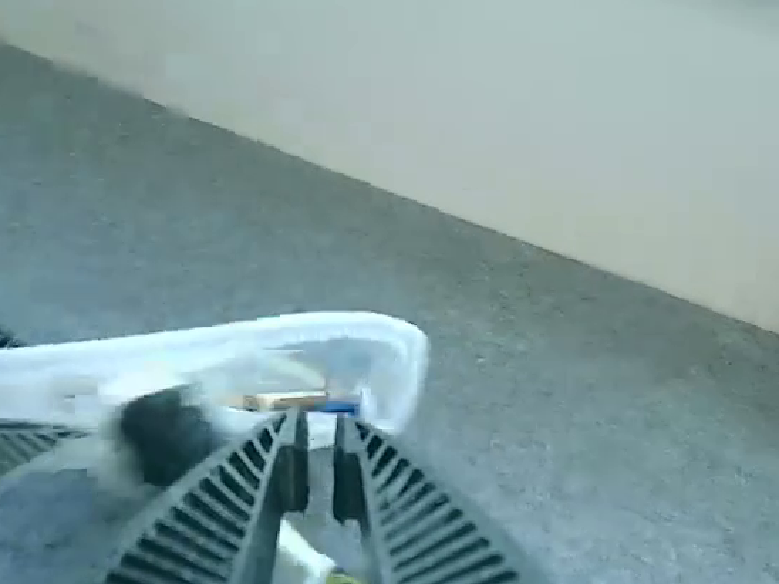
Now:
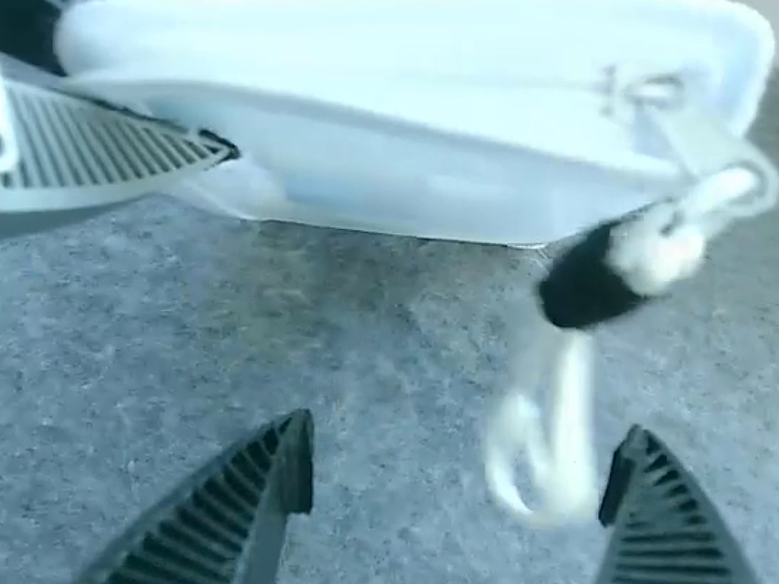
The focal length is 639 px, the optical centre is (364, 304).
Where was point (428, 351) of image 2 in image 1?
hidden
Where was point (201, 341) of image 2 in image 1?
[65, 527]
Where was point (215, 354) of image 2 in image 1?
[80, 537]
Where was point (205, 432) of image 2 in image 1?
out of view
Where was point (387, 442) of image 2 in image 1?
out of view
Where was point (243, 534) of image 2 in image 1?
on the gripper
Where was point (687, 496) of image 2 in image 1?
on the gripper
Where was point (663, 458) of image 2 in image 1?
on the gripper
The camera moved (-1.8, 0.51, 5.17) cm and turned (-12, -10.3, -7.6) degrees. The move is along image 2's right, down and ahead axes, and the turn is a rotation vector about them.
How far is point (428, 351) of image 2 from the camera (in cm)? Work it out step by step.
Match in image 1: hidden, so can't triangulate
Depth by eye ≈ 27.0 cm
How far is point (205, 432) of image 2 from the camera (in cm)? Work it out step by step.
Match in image 1: out of view, so can't triangulate
Depth by eye ≈ 24.1 cm
